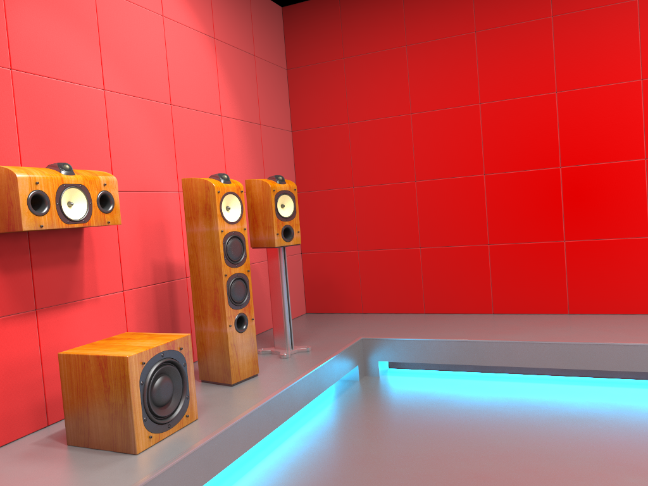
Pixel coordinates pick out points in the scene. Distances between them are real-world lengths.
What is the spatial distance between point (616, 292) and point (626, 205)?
0.57 m

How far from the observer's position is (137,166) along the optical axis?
294cm

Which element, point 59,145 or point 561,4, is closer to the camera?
point 59,145

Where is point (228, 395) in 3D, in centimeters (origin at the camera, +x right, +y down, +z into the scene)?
(-45, 71, 261)

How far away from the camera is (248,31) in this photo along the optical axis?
159 inches

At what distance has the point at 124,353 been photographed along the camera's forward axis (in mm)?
2036

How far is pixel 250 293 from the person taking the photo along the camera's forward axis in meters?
2.88

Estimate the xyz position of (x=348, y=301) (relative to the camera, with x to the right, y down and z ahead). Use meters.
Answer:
(0.19, 0.47, 4.49)

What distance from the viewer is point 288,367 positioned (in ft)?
9.93

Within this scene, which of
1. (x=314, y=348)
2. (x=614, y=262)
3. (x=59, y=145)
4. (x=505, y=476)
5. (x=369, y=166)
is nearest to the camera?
(x=505, y=476)

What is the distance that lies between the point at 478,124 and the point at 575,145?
65 centimetres

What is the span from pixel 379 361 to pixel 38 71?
2455mm

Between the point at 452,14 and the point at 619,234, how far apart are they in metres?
1.90

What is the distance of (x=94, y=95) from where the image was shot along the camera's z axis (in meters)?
2.70

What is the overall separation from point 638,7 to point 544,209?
1365 mm

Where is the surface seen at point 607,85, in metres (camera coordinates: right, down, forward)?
(1.83, -1.02, 3.63)

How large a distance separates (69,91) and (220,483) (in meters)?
1.85

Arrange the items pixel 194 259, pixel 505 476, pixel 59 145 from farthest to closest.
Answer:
pixel 194 259
pixel 59 145
pixel 505 476

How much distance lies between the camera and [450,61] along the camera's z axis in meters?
4.02

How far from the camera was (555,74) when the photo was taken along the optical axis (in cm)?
375

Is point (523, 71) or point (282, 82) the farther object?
point (282, 82)

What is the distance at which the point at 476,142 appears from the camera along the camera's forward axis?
3.98 m

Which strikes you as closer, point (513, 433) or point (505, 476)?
point (505, 476)
